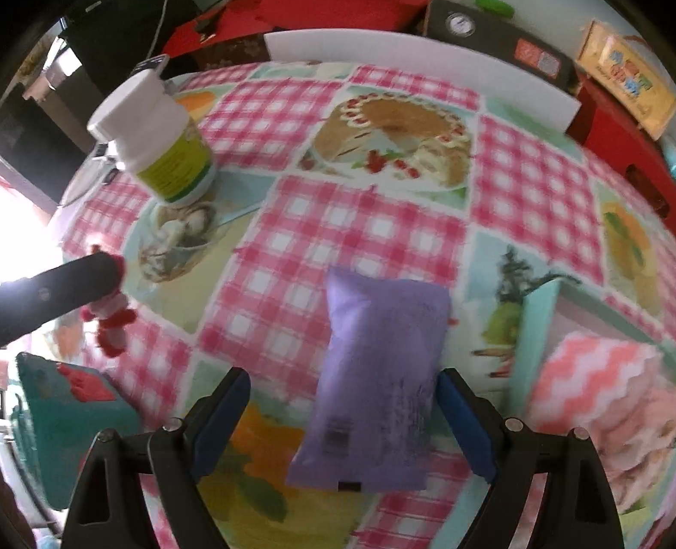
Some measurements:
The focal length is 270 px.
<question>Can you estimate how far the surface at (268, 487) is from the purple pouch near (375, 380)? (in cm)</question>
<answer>approx. 8.4 centimetres</answer>
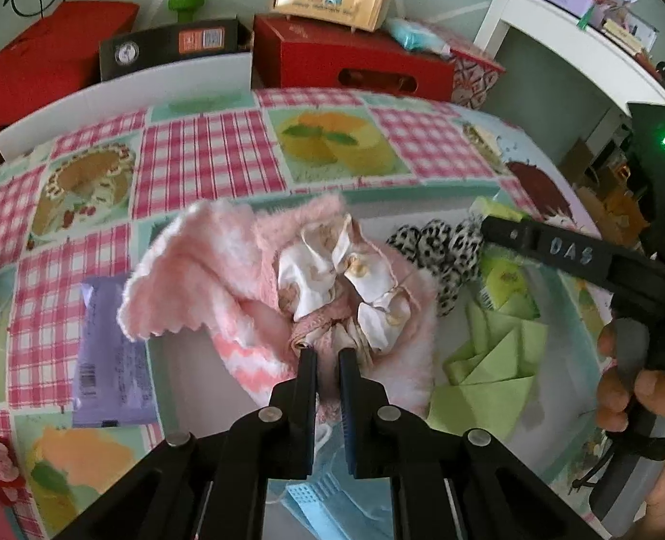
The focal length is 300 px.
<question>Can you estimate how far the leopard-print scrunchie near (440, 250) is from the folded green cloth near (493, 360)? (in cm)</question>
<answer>approx. 7.7 centimetres</answer>
